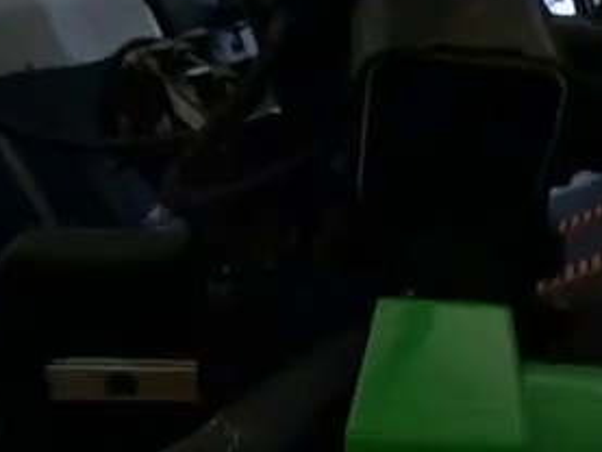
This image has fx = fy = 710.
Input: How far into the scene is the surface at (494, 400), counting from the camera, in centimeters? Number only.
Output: 8.0
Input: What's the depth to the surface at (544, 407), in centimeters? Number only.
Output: 8.3
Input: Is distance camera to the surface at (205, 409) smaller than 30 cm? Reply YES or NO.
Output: YES
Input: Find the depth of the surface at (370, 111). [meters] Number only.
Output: 0.154
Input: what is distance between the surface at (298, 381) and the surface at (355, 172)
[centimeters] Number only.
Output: 8.6
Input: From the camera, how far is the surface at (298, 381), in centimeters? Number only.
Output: 8.6
